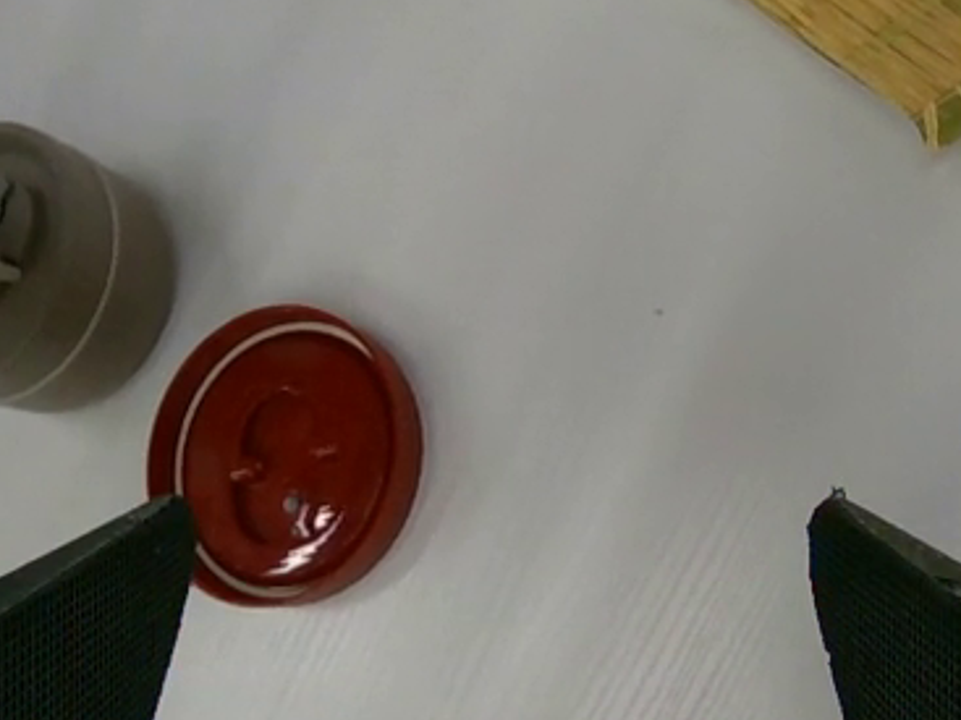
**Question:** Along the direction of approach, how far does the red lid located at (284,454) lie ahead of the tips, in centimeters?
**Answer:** About 15.7 centimeters.

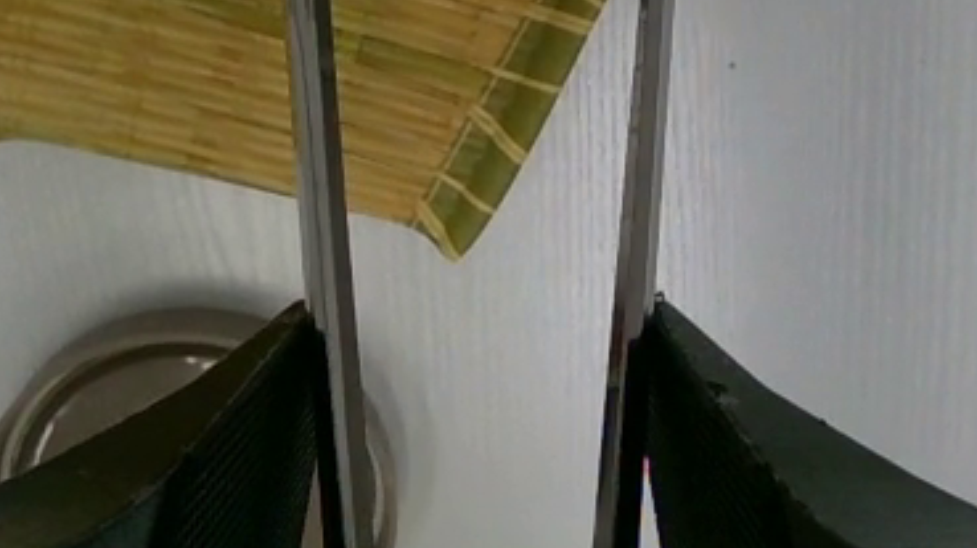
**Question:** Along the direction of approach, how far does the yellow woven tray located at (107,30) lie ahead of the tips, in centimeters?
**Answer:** About 10.2 centimeters.

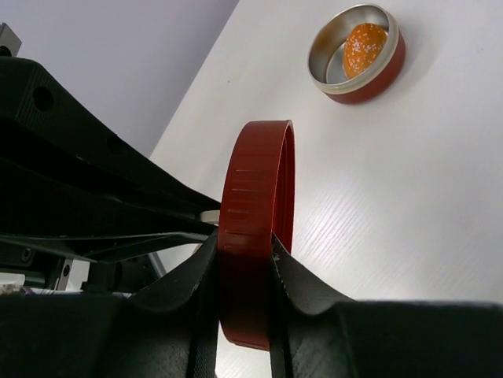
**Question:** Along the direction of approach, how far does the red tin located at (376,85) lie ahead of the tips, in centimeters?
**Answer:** About 25.6 centimeters.

